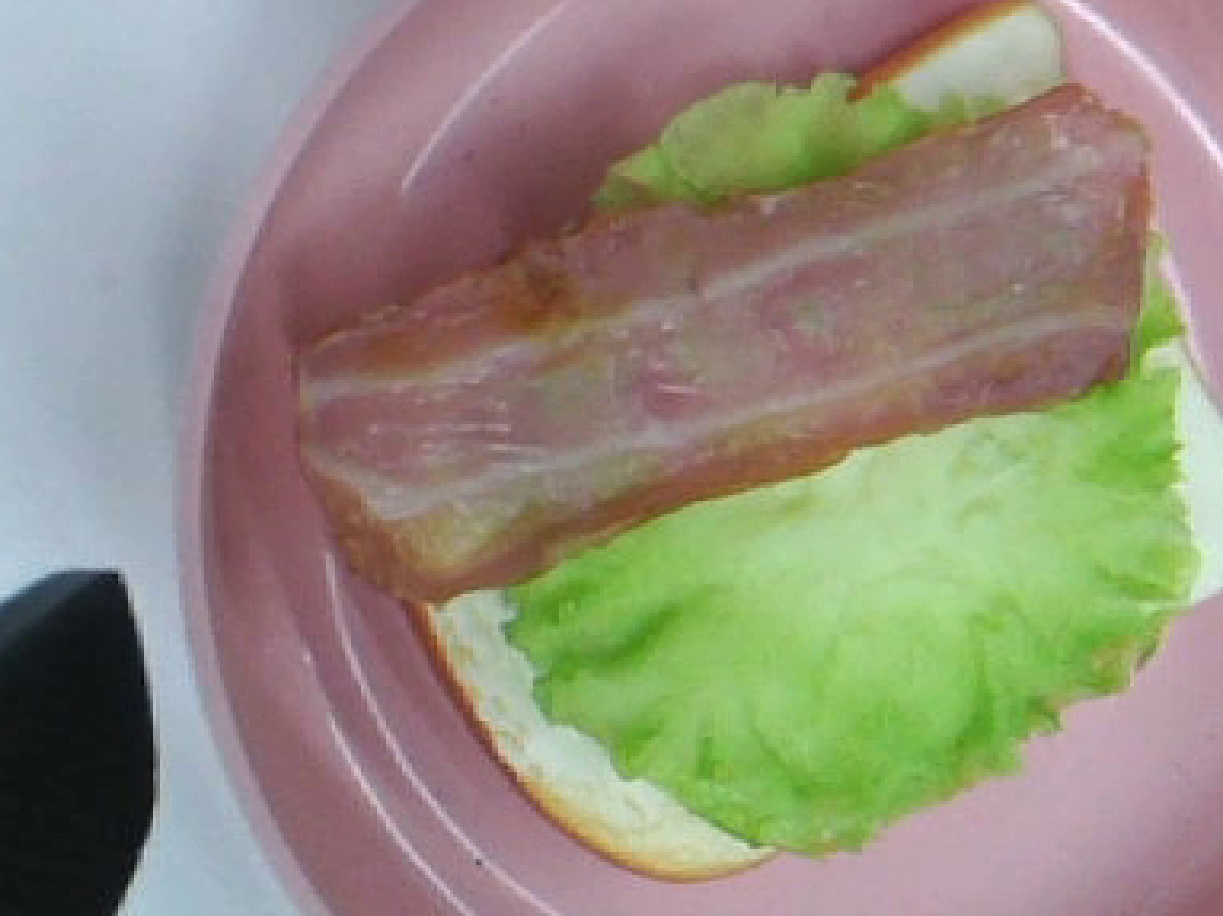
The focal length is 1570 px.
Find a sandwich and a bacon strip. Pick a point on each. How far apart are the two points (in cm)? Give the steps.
Sandwich: at (809, 470), depth ≈ 23.5 cm
Bacon strip: at (662, 359), depth ≈ 22.5 cm
Difference in the image plane ≈ 2.7 cm
Depth difference = 23.5 - 22.5 = 1.0 cm
Straight-line distance = sqrt(difference in the image plane^2 + depth difference^2) = sqrt(2.7^2 + 1.0^2) = 2.9 cm
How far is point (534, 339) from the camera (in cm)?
22.3
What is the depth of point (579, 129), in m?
0.251
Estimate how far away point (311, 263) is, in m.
0.230
